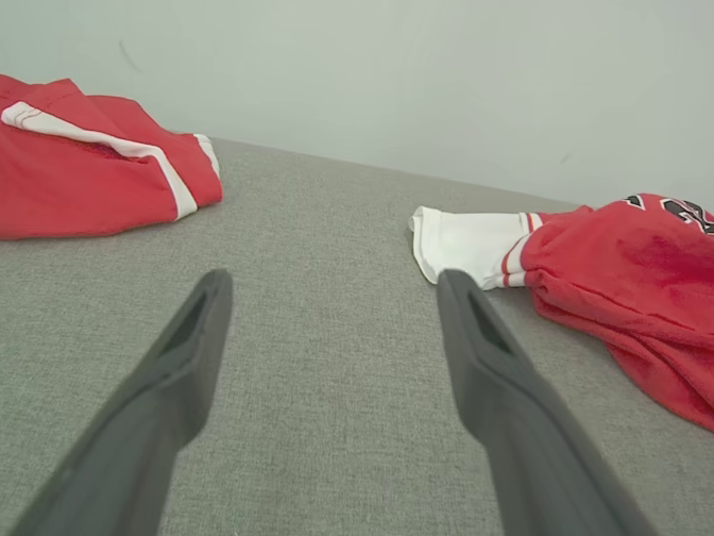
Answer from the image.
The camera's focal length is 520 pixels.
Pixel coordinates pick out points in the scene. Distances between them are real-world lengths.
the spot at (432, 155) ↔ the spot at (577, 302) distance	40.3 cm
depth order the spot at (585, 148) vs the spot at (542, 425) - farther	the spot at (585, 148)
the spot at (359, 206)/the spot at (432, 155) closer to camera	the spot at (359, 206)
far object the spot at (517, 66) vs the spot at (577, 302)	the spot at (517, 66)
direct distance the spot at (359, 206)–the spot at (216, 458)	21.7 cm
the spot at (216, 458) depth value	21.4 cm
